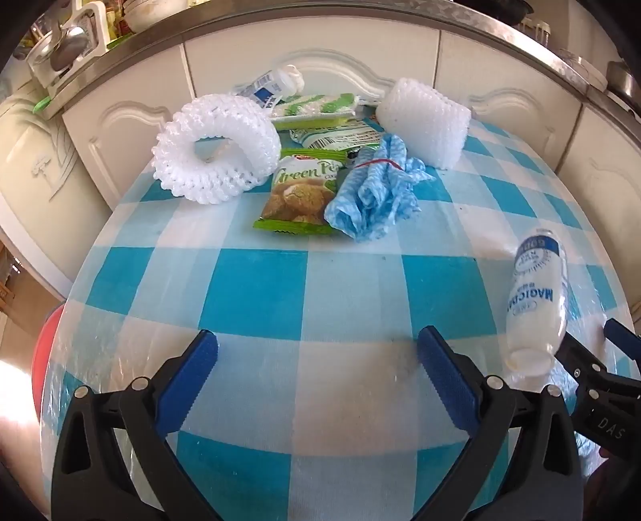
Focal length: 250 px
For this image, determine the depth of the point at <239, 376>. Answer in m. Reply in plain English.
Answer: In this image, the depth of the point at <239, 376> is roughly 0.103 m.
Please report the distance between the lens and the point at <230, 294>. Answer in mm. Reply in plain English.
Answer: From the lens, the point at <230, 294> is about 130 mm away.
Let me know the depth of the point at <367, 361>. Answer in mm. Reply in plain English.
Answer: The distance between the lens and the point at <367, 361> is 108 mm.
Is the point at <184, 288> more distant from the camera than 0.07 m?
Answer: Yes
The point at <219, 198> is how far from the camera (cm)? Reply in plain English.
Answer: The range from the camera to the point at <219, 198> is 17.0 cm.
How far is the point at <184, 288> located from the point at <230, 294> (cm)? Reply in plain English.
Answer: Straight-line distance, the point at <184, 288> to the point at <230, 294>: 3.2 cm.
